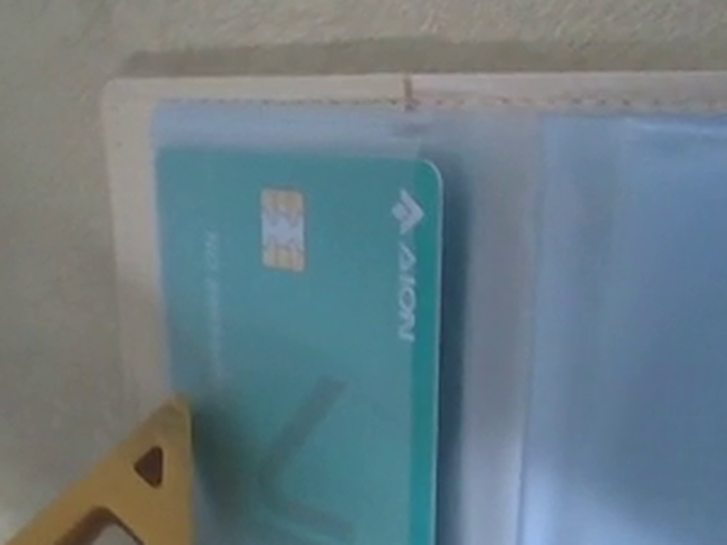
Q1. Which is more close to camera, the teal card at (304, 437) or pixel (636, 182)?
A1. pixel (636, 182)

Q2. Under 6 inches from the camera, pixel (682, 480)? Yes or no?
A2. Yes.

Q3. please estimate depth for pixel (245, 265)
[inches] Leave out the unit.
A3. 5.4

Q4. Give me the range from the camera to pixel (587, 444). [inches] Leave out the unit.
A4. 4.6

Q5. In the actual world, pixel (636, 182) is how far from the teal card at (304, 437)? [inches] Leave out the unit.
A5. 2.2

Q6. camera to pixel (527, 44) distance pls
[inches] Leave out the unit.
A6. 4.7

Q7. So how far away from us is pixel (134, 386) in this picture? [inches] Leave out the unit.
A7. 6.7

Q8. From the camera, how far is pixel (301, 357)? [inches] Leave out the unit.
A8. 5.2

